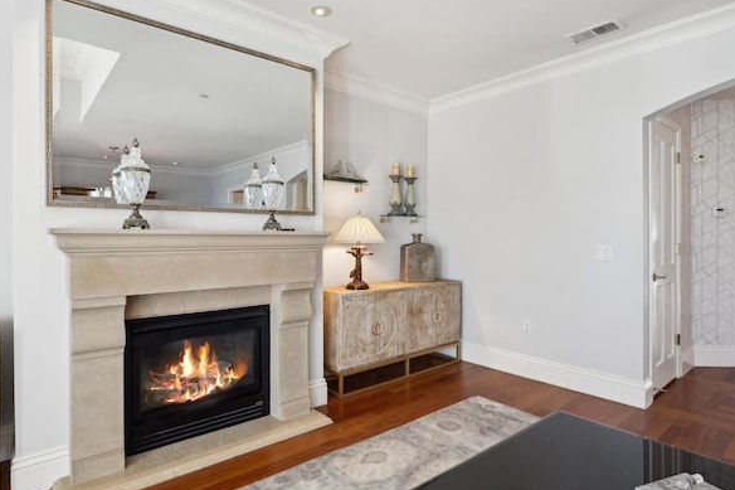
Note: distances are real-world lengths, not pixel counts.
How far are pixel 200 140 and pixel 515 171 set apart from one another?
268 cm

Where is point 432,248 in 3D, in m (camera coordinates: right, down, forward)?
(0.64, 0.04, 4.31)

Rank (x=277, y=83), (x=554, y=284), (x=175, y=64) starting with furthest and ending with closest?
(x=554, y=284) → (x=277, y=83) → (x=175, y=64)

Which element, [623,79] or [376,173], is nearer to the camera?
[623,79]

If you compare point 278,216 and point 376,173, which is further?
point 376,173

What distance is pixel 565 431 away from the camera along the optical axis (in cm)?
184

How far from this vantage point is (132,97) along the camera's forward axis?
2.39m

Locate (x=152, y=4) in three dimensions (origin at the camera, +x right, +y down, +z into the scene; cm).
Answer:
(-119, -133, 241)

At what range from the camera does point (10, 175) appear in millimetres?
2297

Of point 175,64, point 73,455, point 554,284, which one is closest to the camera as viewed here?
point 73,455

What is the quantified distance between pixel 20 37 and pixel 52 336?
1.46 m

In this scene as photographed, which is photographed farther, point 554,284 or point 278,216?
point 554,284

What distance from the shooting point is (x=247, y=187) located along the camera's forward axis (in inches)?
112

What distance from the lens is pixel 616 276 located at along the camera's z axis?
3348 mm

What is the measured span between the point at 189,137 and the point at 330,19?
1.18 m

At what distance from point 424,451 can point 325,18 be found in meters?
2.73

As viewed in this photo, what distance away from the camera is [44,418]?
2148mm

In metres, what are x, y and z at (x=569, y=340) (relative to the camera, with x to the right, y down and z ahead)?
(1.66, 0.79, 3.61)

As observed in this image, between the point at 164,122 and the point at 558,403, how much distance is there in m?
3.29

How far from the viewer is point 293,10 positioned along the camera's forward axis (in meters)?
2.73

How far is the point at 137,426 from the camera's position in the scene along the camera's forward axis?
2.40 m

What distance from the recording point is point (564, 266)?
3646mm

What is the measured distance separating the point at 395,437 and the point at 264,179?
1.85 meters
